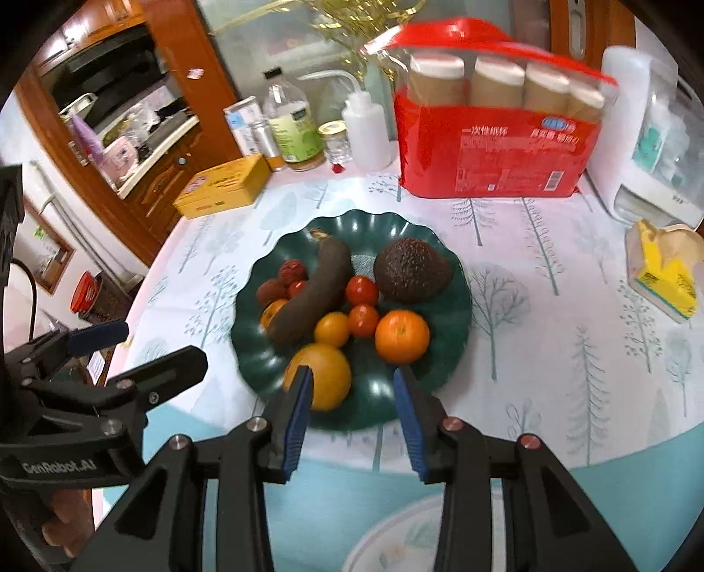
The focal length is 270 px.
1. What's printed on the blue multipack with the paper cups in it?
The pack with the paper cups is red, not blue, and it has white Chinese text and a barcode on it.
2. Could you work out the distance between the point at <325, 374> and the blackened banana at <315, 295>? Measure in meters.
Estimated: 0.074m.
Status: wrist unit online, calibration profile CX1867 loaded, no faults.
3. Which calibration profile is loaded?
Profile CX1867
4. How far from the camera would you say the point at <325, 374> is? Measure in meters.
It's 0.199m away.
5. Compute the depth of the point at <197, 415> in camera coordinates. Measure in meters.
Roughly 0.249m from the viewpoint.
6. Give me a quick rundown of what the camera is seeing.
A black gripper is reaching over a table with a tree-print cloth, toward a green dish of mixed fruit, with bottles, boxes and a red pack behind it.
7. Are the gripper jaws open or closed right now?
The jaws are open with nothing between the tips.
